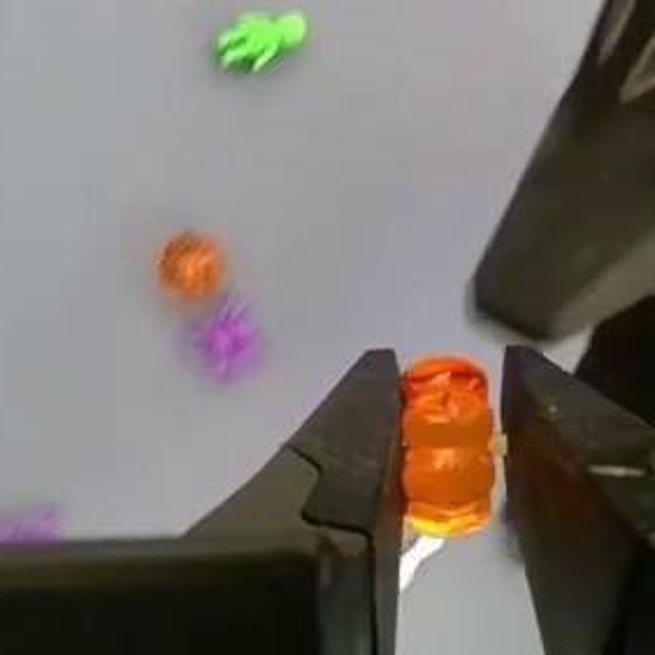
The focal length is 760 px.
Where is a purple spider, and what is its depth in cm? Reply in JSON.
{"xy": [228, 340], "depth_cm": 27.7}
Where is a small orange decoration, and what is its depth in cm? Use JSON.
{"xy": [193, 261], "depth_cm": 27.1}
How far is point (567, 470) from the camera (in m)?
0.074
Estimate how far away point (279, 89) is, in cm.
30.1
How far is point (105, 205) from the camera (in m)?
0.266
